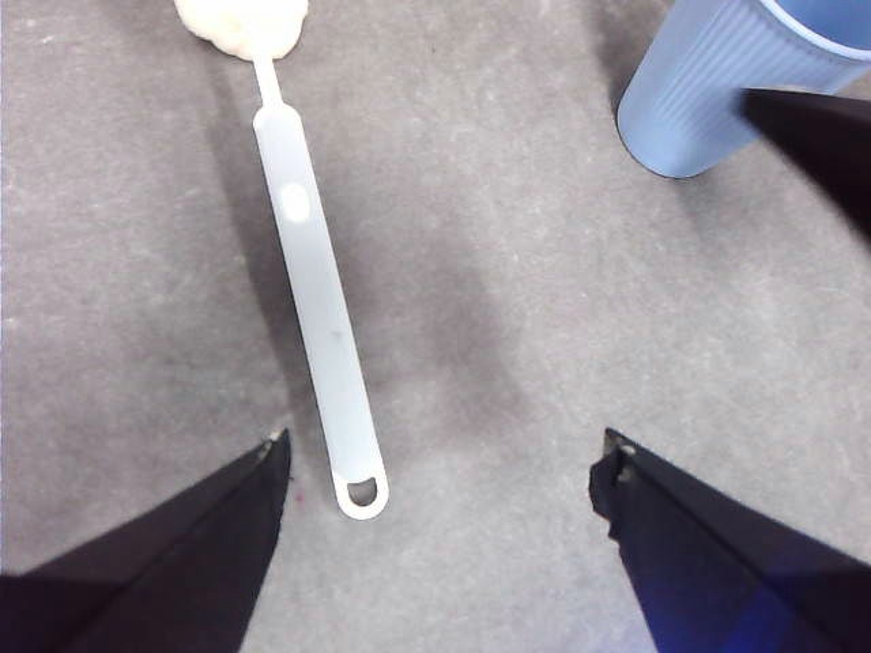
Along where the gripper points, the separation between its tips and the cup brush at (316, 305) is 120 millimeters.
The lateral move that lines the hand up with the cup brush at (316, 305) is 51 millimeters left.
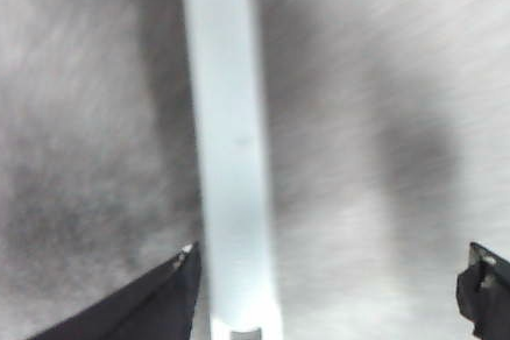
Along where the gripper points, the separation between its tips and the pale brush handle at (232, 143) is 42 millimeters.
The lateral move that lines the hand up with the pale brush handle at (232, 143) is 31 millimeters left.
